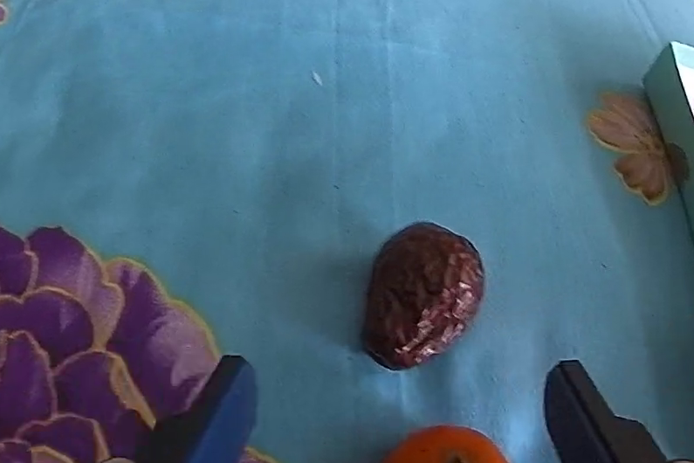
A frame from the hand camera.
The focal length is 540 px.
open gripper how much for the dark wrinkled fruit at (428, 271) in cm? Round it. 3
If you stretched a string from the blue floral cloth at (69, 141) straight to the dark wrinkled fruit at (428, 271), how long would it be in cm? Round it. 14
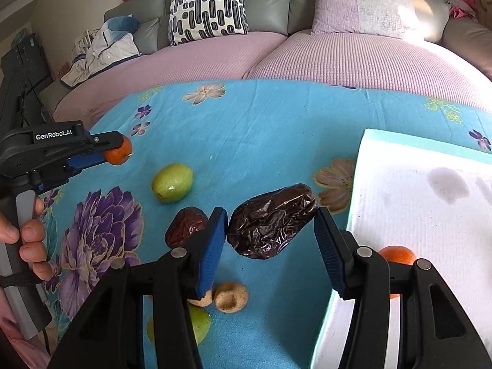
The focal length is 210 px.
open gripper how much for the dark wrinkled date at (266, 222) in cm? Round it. 3
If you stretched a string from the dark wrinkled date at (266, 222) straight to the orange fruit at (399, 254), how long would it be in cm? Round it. 9
